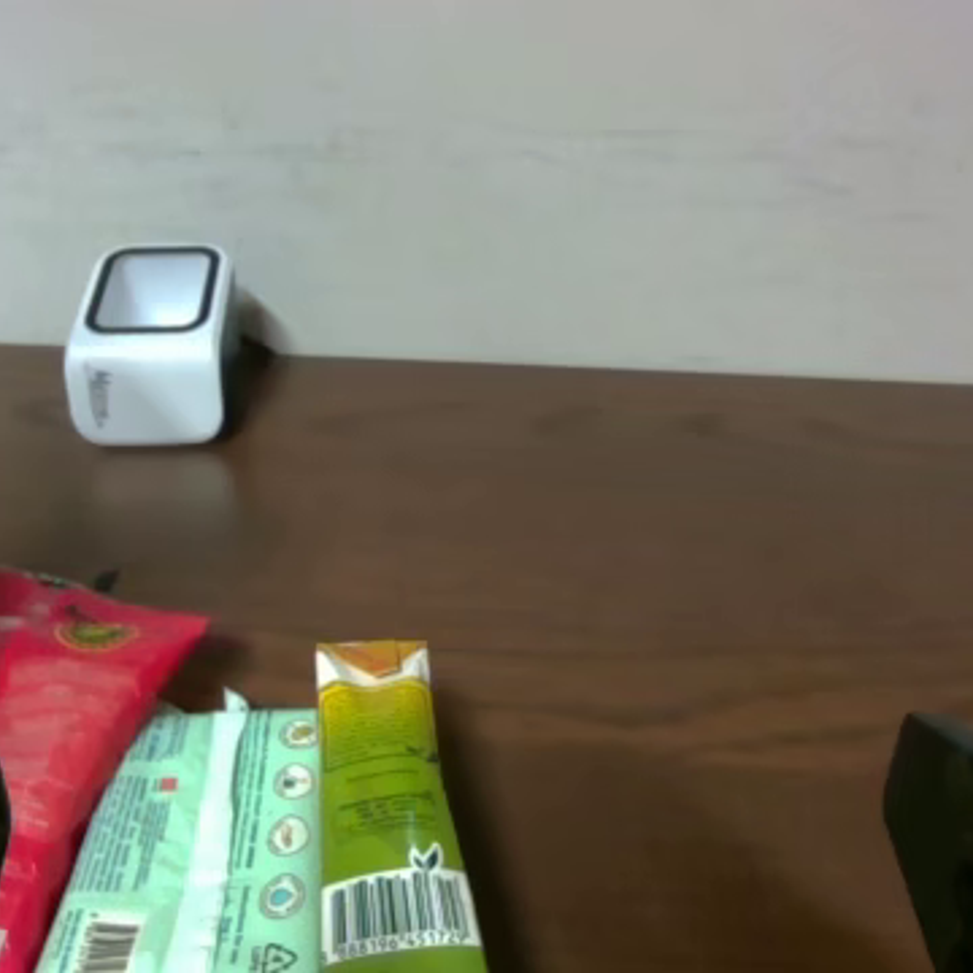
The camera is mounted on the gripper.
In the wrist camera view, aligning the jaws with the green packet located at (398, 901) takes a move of 7 mm to the left and 100 mm down.
